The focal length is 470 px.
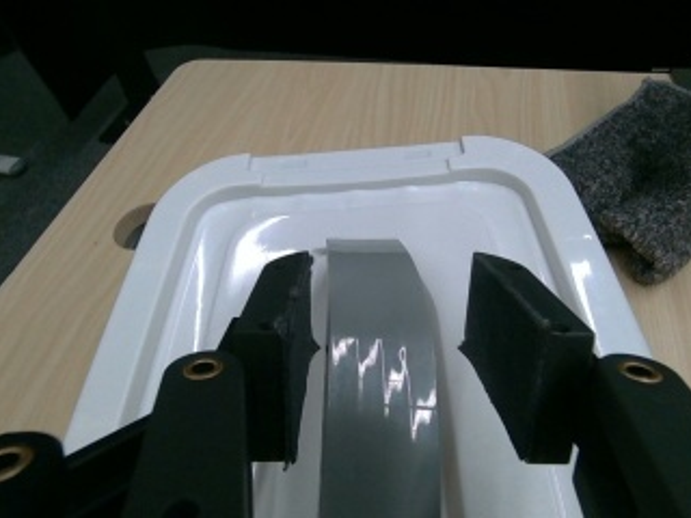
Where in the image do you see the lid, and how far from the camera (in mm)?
(219, 216), 196 mm

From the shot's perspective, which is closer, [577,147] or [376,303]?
[376,303]

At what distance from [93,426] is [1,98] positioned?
2292mm

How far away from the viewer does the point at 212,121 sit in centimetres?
45.7

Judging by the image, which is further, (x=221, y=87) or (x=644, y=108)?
(x=221, y=87)

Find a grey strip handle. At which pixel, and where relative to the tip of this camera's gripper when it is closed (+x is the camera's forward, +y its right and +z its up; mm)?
[374,324], offset (-22, -5, -5)

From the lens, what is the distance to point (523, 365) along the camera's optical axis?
7.8cm

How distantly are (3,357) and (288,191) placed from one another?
0.26 m

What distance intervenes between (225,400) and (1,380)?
32.7 cm

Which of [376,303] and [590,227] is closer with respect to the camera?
[376,303]

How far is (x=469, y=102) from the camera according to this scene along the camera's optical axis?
0.43m

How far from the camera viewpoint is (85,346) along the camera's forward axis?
1.032 feet

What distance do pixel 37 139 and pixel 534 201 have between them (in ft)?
6.36

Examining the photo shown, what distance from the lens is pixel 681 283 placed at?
295mm

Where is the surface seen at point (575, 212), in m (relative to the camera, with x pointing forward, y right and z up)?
(0.169, 0.083, 0.017)

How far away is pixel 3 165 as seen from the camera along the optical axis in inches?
60.50

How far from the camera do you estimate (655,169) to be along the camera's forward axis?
1.063ft

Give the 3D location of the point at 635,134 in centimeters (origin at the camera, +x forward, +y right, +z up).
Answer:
(35.5, 22.3, 9.5)

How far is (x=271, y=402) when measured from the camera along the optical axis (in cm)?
7.6
